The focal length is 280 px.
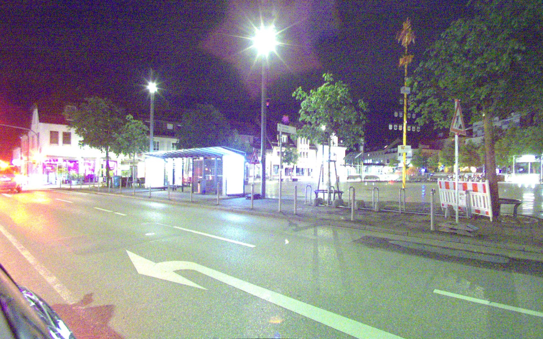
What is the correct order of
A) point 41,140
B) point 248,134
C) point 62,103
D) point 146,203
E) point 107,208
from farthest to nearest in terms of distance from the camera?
point 248,134 → point 62,103 → point 41,140 → point 146,203 → point 107,208

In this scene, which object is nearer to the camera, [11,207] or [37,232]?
[37,232]

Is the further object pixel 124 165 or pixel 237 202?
pixel 124 165

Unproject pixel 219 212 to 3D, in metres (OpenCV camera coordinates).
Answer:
(-1.74, 1.56, 10.22)

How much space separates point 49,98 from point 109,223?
1444 inches

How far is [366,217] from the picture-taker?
27.8 ft

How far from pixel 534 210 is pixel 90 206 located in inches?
660

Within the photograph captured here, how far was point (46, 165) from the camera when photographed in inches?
1328

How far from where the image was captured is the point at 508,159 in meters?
47.1

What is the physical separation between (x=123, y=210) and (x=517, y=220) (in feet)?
41.7

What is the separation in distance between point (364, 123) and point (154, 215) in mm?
8516

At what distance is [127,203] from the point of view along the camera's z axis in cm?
1357

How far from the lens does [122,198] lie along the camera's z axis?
16.3 m

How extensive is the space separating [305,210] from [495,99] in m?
6.75

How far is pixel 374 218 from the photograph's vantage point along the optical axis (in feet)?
27.4

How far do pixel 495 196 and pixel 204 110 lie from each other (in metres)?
30.3

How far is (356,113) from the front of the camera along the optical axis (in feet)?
36.0

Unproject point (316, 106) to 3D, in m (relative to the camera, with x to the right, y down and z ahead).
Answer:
(1.91, -2.31, 10.89)

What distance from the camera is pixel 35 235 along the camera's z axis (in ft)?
21.4

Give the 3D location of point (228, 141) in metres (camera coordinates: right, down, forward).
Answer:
(-4.13, -2.88, 30.28)

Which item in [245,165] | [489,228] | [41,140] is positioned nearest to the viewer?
[489,228]

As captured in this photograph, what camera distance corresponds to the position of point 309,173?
208 feet
